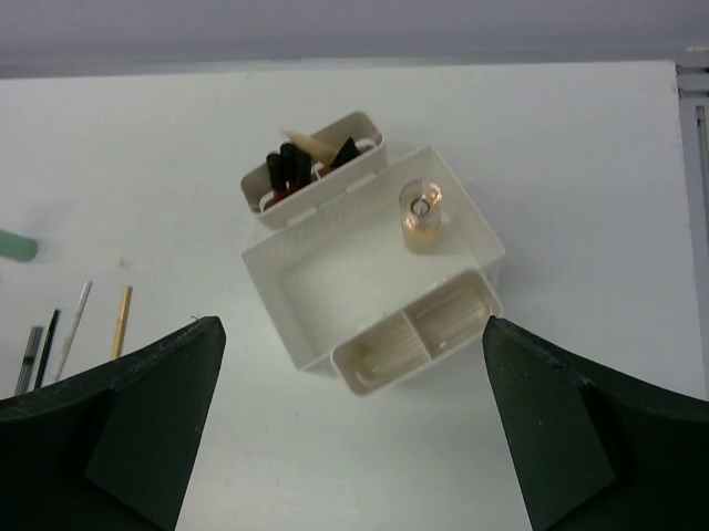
Which side of the tan pencil @ 119,336 is its near side to the gripper, right or left, as the camera sees it? Answer: right
If this image were rotated 180 degrees, which side of the gripper would the tan pencil @ 119,336 be on, right or left? Answer: right
